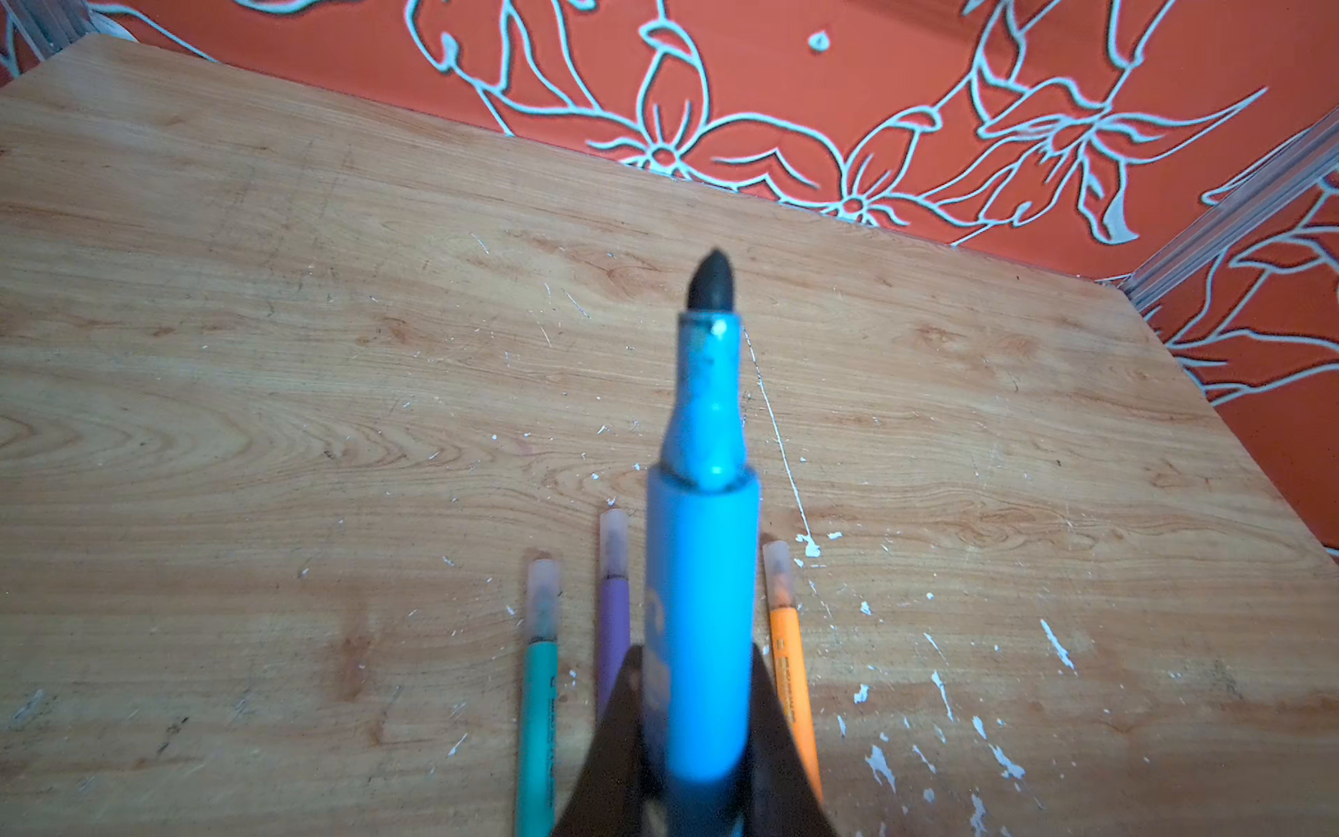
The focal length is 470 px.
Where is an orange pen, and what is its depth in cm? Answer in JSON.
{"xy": [788, 649], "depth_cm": 24.9}
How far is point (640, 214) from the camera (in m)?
0.438
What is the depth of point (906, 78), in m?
0.461
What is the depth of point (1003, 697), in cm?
27.7
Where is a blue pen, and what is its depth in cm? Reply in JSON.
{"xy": [704, 480], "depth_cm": 5.7}
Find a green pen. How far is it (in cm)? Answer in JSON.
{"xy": [541, 585], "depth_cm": 23.5}
